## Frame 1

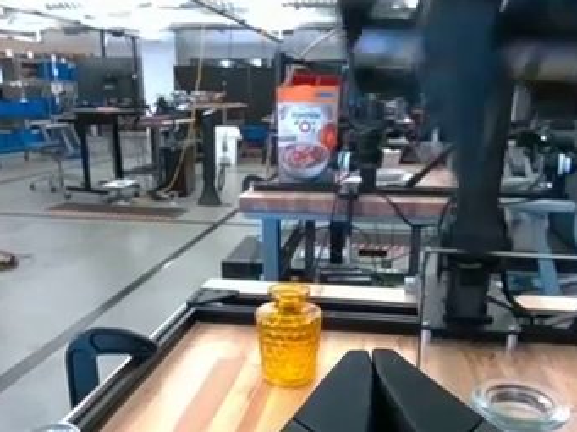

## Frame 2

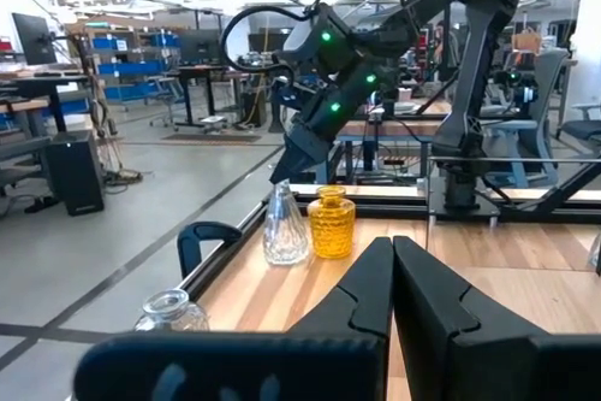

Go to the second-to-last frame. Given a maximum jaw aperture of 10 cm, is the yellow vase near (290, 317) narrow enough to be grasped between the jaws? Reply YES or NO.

YES.

